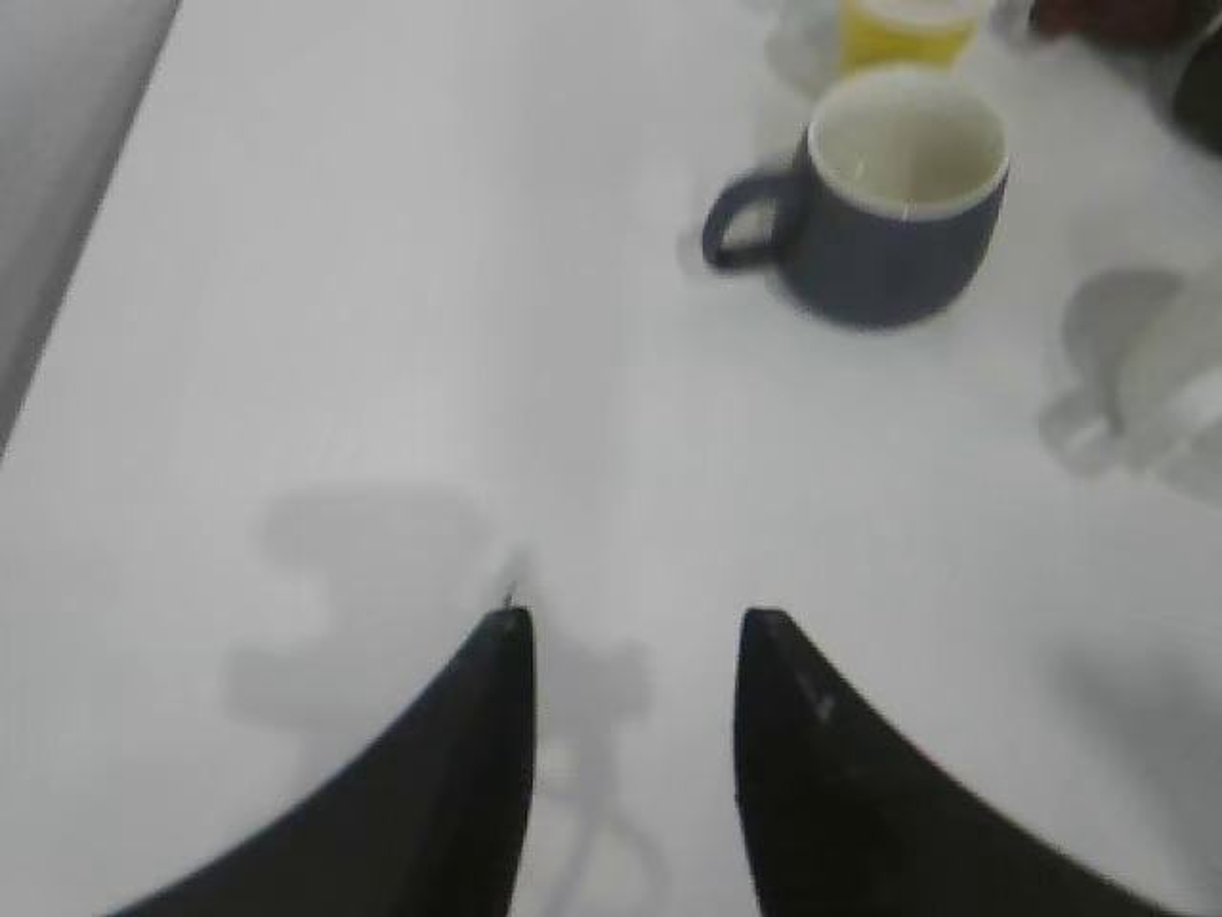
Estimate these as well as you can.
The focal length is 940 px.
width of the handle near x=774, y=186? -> 0.036 meters
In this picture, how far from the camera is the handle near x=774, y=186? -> 0.373 meters
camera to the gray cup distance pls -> 0.367 meters
